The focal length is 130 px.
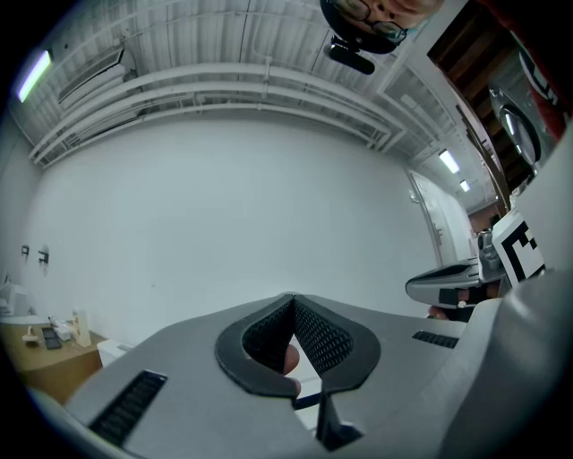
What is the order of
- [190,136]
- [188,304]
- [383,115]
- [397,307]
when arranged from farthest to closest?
[383,115] → [190,136] → [397,307] → [188,304]

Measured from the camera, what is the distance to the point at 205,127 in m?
0.940

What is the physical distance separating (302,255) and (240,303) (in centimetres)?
41.0

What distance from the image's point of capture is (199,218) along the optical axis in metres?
0.689

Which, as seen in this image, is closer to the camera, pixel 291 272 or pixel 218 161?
pixel 291 272

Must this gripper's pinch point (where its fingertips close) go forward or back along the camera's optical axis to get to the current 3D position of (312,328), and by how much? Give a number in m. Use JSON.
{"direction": "back", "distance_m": 0.031}

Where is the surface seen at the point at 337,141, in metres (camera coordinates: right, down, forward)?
(0.554, -0.955, 1.293)

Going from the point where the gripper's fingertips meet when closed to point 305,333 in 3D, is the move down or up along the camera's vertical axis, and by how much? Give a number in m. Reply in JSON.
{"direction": "down", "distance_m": 0.026}

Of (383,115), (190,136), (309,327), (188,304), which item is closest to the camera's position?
(309,327)

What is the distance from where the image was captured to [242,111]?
1122 mm

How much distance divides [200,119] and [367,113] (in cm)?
171.1

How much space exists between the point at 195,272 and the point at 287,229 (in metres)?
0.551

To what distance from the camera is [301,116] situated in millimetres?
1261

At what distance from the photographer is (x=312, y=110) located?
46.10 inches

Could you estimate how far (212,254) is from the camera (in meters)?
0.645

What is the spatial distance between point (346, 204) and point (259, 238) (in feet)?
2.285

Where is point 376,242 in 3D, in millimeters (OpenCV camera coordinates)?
(683, 112, 931)

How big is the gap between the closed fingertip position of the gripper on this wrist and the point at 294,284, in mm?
626

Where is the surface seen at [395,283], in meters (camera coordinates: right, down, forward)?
(0.842, 0.437, 0.852)

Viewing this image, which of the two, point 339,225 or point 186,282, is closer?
point 186,282

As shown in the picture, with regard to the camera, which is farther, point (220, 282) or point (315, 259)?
point (315, 259)

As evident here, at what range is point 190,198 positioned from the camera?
0.711 m

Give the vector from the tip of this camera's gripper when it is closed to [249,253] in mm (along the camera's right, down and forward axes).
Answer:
(-209, 80, 581)

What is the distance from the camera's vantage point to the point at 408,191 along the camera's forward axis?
1.380 metres

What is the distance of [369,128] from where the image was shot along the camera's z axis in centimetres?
132.5

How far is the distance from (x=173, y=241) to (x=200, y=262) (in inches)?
8.14

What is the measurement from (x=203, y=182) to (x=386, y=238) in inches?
55.95
